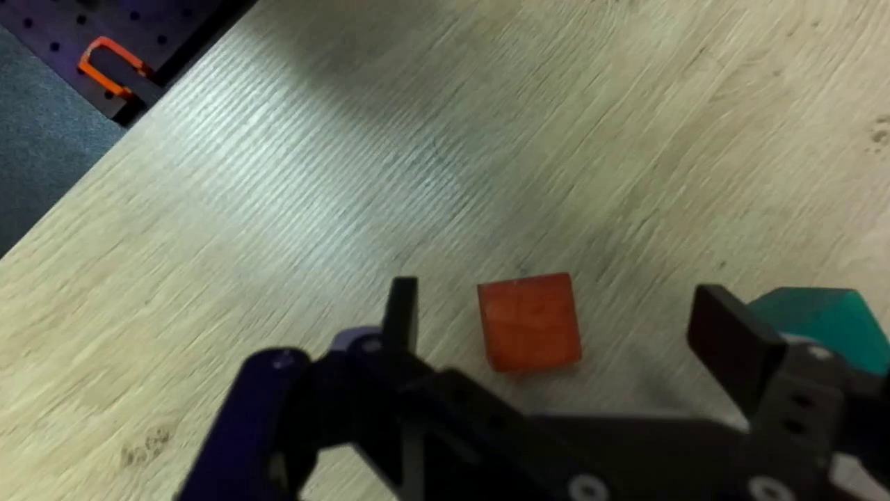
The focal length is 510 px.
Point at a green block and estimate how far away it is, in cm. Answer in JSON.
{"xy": [826, 315], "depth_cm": 20.9}
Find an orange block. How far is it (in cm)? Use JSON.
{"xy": [526, 305], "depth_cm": 22.5}
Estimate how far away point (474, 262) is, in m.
0.259
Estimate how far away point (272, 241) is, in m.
0.257
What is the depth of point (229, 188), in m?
0.259
